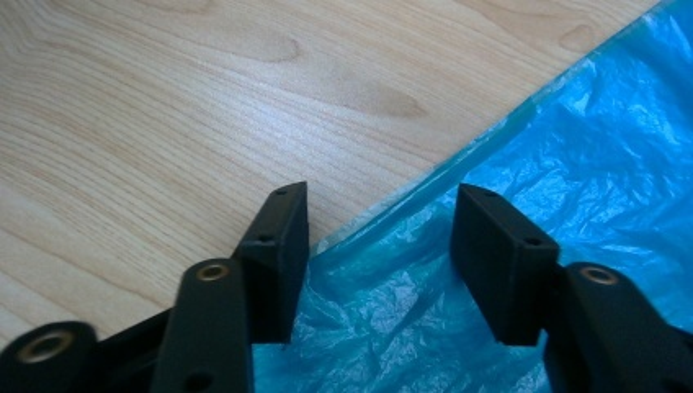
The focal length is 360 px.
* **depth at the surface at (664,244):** 10.8 cm.
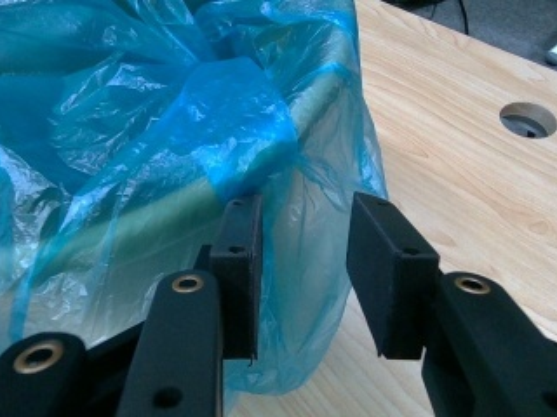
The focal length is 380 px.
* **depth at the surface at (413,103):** 39.0 cm.
